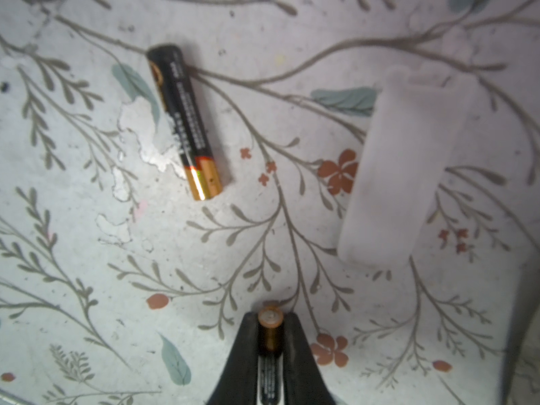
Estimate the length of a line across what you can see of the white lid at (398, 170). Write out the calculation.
Physical size ≈ 2.8 cm
Edge pixels: (361, 157), (437, 185)
Size in pixels = √((437 − 361)² + (185 − 157)²) = 81 px
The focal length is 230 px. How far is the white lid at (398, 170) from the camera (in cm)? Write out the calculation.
Distance from the camera = focal length × physical size ÷ size in pixels = 230 × 2.8 ÷ 81 = 8.0 cm
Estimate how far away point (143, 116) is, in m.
0.077
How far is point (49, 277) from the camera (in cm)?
9.9
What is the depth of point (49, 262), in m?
0.097
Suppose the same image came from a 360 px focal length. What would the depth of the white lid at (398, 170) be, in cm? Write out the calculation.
Distance from the camera = focal length × physical size ÷ size in pixels = 360 × 2.8 ÷ 81 = 12.4 cm
